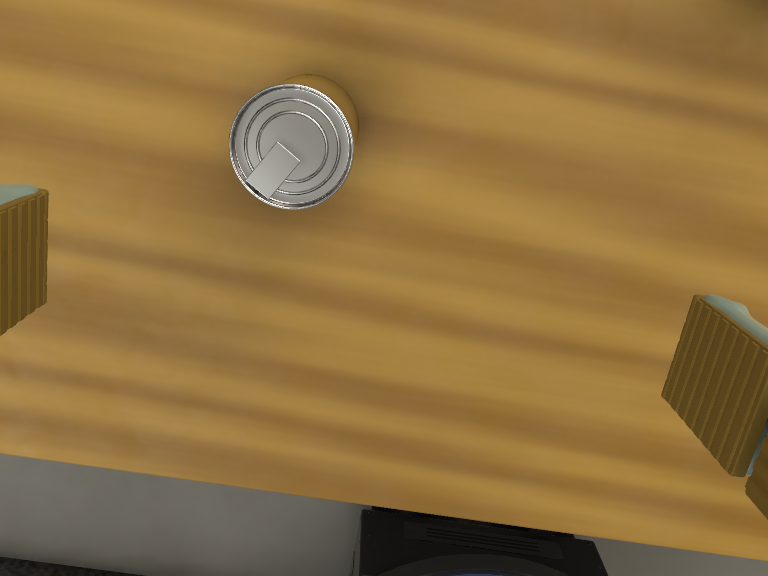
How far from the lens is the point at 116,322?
462 mm

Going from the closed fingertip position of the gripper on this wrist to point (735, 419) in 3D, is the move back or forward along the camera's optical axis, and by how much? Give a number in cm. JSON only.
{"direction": "back", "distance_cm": 2.8}

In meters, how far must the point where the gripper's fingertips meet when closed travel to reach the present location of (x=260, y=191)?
0.154

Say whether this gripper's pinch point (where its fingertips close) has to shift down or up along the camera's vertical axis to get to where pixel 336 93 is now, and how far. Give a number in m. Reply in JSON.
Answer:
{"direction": "up", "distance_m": 0.102}

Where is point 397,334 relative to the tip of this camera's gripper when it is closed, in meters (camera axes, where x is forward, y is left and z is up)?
(0.266, -0.012, -0.028)

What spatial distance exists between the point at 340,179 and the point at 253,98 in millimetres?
53

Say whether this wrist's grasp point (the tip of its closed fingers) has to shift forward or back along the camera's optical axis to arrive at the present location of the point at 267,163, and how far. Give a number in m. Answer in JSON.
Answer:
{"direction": "forward", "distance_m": 0.131}

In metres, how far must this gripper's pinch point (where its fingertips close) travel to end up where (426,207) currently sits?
0.246

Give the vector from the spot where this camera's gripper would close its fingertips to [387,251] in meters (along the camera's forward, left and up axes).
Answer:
(0.248, -0.006, 0.025)

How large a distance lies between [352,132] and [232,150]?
0.056m

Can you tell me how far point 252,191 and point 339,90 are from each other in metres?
0.093

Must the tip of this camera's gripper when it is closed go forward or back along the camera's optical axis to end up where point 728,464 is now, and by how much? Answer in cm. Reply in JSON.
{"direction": "back", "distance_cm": 2.9}

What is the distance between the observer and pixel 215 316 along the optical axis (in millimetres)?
461

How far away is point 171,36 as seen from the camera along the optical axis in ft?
1.330

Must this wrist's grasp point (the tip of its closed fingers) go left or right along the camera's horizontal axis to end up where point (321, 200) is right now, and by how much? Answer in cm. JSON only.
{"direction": "left", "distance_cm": 2.6}

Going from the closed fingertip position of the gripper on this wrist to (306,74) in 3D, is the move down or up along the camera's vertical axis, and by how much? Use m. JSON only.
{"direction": "up", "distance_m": 0.124}

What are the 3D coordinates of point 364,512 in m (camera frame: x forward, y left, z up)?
(1.072, 0.029, -0.336)

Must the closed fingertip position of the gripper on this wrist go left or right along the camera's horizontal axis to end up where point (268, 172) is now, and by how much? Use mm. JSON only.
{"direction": "left", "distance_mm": 50}

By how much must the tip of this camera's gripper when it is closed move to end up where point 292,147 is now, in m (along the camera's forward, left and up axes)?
(0.131, 0.039, 0.067)

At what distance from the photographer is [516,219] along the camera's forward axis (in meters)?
0.442
